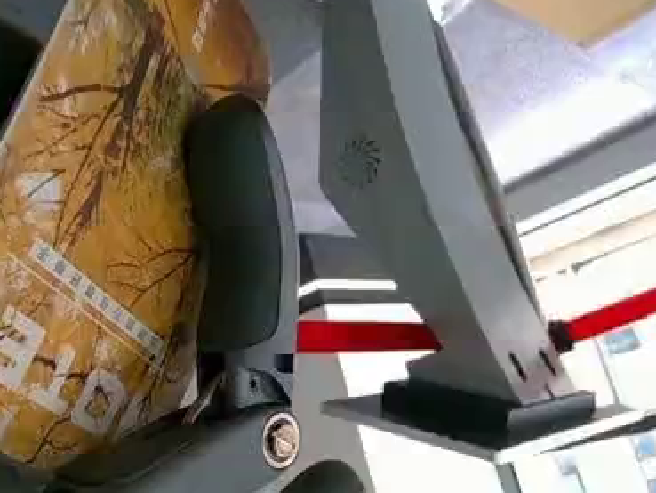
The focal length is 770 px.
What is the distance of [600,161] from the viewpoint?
3.53 m

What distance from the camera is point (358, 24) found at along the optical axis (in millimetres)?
1415

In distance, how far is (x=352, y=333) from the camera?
1184 millimetres

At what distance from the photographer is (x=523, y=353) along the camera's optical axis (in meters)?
1.30

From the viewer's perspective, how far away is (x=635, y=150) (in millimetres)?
3437

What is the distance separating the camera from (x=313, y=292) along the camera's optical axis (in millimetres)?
3399

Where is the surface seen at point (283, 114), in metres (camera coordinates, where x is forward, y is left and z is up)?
(2.321, 0.140, 0.390)

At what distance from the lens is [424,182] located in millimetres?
1324

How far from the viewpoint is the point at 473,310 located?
124.9cm

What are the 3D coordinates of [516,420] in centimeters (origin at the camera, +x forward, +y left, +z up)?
(115.8, -27.1, -25.6)

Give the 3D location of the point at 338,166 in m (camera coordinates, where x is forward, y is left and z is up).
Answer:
(1.430, -0.014, 0.144)

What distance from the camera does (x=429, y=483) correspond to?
3.48 m
